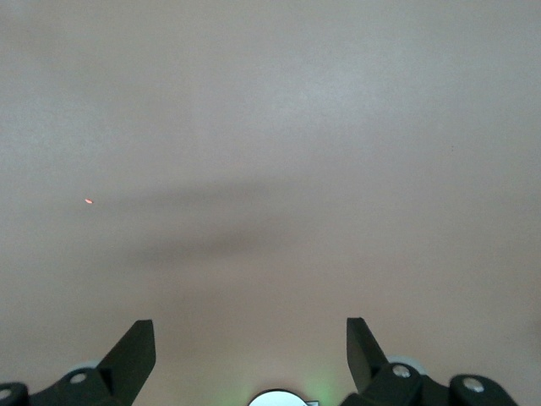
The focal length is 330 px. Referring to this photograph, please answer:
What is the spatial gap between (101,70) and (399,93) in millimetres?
540

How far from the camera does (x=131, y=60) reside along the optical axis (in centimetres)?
58.3

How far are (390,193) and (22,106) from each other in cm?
71.2

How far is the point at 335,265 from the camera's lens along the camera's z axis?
665mm

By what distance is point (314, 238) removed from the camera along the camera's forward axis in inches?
25.72

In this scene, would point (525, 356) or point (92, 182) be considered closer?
point (92, 182)

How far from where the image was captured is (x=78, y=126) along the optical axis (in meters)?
0.612

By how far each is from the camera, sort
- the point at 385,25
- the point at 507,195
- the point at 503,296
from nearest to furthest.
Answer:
the point at 385,25, the point at 507,195, the point at 503,296

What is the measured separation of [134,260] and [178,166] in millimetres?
220

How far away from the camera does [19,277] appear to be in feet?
2.246

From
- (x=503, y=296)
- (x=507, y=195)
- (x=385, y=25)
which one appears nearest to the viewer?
(x=385, y=25)

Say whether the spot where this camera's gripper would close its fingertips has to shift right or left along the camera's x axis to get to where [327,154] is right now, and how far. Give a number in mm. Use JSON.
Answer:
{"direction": "right", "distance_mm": 114}

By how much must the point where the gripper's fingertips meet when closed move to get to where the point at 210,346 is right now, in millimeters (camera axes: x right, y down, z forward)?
(-126, 251, 550)

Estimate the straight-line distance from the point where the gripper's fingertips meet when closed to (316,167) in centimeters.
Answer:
48.4

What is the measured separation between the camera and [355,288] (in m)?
0.676

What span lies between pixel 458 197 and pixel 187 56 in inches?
22.51

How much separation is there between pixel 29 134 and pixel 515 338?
107.3 cm

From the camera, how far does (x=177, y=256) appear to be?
0.668m

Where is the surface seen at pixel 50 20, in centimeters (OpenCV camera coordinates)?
(-39.2, -32.3, 57.1)

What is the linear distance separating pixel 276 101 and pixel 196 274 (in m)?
0.379

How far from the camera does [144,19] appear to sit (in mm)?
567

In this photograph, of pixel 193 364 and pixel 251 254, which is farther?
pixel 193 364

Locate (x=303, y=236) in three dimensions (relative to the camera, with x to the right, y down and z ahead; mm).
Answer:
(60, 64, 652)

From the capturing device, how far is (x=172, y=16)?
56.6cm

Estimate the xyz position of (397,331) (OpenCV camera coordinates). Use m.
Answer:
(0.268, 0.273, 0.696)

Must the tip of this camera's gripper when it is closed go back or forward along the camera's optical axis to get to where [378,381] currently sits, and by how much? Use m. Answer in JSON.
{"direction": "back", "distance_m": 0.062}

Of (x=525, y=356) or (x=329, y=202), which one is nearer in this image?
(x=329, y=202)
